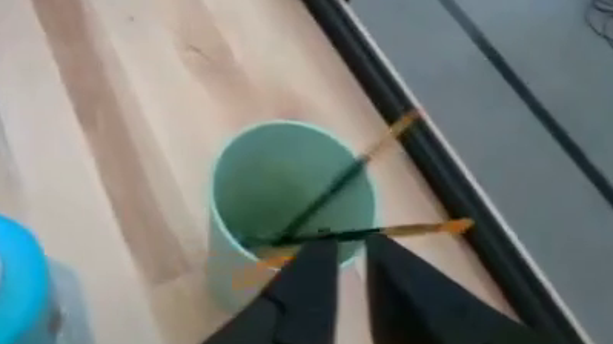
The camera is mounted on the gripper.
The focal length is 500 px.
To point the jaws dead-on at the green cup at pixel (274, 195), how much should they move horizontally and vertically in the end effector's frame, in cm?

Left: 2.8 cm / down: 5.9 cm.

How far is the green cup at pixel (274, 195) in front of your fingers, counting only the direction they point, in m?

Roughly 0.163 m.

